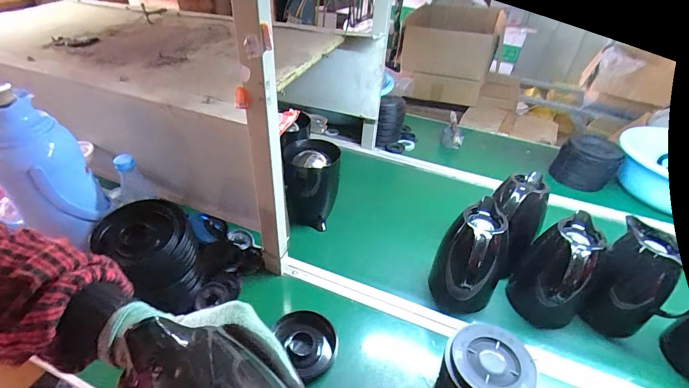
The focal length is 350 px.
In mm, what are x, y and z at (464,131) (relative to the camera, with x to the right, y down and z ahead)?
(394, -206, 1159)

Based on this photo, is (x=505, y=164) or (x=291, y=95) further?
(x=505, y=164)

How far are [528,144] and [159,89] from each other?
1097 millimetres

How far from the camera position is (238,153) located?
2.059 ft

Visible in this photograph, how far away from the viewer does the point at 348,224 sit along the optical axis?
88.4cm

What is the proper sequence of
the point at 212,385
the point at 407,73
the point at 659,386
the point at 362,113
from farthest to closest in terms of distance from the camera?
1. the point at 407,73
2. the point at 362,113
3. the point at 659,386
4. the point at 212,385

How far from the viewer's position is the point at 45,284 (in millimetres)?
290

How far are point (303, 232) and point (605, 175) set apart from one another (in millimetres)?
884

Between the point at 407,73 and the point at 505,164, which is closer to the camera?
the point at 505,164

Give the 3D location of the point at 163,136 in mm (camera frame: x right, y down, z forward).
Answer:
(-362, -115, 707)

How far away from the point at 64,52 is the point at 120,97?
0.34m

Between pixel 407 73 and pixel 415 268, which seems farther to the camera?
pixel 407 73

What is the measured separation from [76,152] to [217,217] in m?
0.29

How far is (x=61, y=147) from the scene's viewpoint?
1.982ft

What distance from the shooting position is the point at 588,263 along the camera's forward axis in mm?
589

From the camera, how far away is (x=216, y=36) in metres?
0.93

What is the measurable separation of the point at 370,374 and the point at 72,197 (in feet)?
1.96

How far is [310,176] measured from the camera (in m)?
0.80

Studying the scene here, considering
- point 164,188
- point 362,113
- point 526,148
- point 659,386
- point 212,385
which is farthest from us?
point 526,148

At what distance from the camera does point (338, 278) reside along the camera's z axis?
741 millimetres

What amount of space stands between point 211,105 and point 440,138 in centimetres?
76.9

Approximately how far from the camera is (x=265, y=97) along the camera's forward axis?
1.691 ft

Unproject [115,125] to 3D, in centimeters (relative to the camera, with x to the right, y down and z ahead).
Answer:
(-49.6, -14.8, 76.4)
